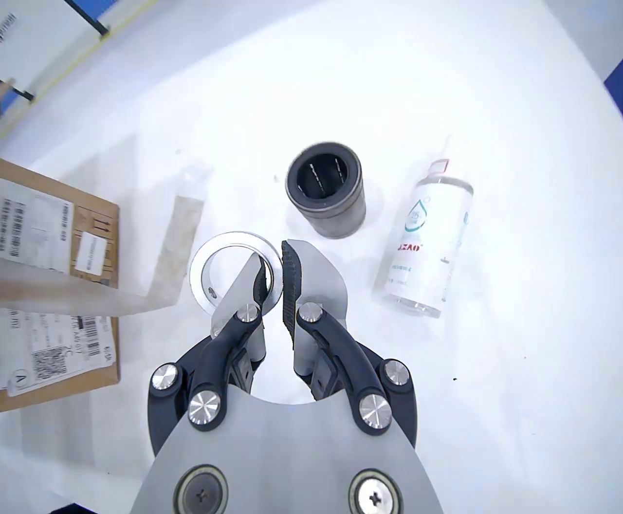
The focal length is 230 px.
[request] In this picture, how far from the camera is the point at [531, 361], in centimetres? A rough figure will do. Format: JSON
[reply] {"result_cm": 15}
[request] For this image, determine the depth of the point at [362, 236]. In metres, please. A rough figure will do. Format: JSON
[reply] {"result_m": 0.21}
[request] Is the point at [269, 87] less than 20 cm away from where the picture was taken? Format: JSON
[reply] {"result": false}
